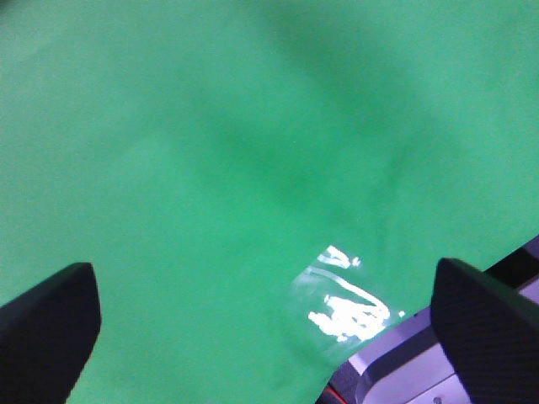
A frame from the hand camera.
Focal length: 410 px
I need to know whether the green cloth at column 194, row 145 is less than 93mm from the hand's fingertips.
No
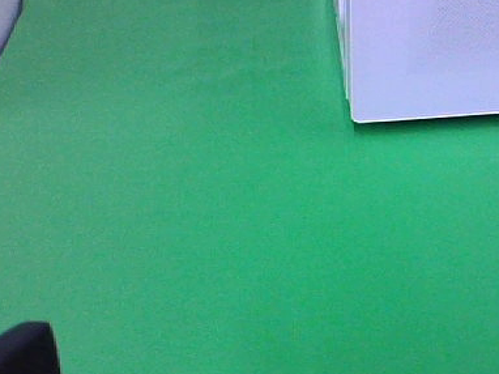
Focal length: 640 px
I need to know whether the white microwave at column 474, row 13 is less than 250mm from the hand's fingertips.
No
